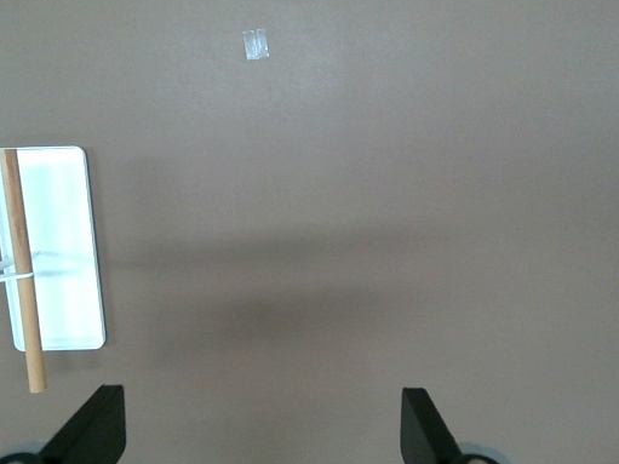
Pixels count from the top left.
1. What is the distance between the camera and the spot at pixel <420, 154>?
A: 32.2 inches
B: 21.1 inches
B
2. Could you estimate how far the spot at pixel <562, 67> is from the camera?
A: 40.2 inches
B: 20.7 inches
B
3. Estimate depth: the spot at pixel <511, 256>.
A: 12.5 inches
B: 7.1 inches
C: 39.4 inches
D: 22.2 inches
D
4. Using depth, how far is the spot at pixel <549, 334> from the spot at pixel <562, 67>?
A: 12.5 inches
B: 7.9 inches
A
5. Checking: how far is the spot at pixel <198, 327> from my camera right now?
A: 22.1 inches
B: 44.5 inches
A
